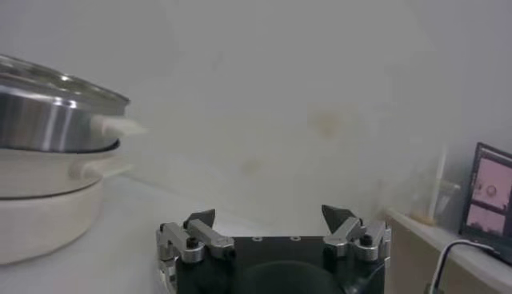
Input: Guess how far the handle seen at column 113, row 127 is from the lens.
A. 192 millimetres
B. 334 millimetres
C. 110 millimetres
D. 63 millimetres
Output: B
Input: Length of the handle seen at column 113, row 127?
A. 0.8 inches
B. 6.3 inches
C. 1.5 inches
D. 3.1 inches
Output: D
